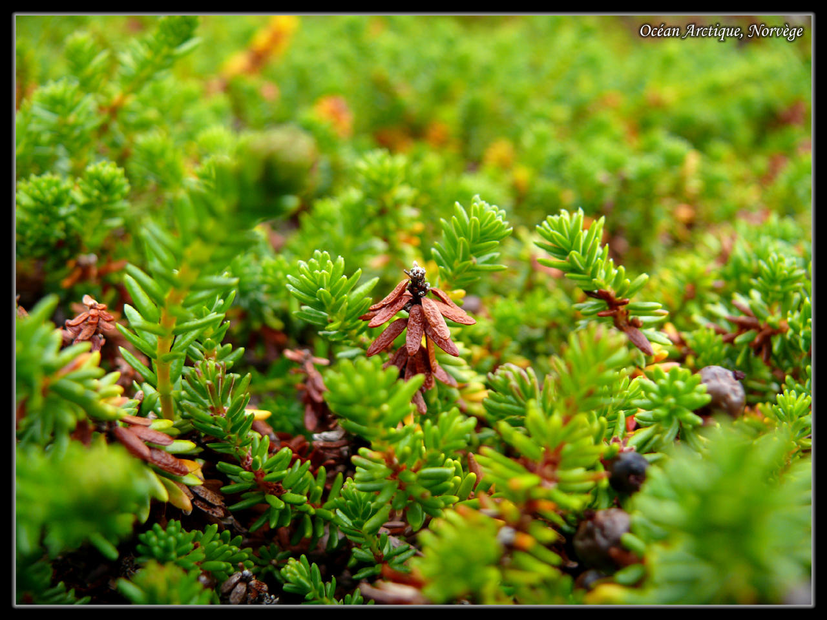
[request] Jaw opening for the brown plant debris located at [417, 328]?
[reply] Something like 1.2 cm.
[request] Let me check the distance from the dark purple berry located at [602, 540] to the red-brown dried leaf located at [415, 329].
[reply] Looks like 2.8 cm.
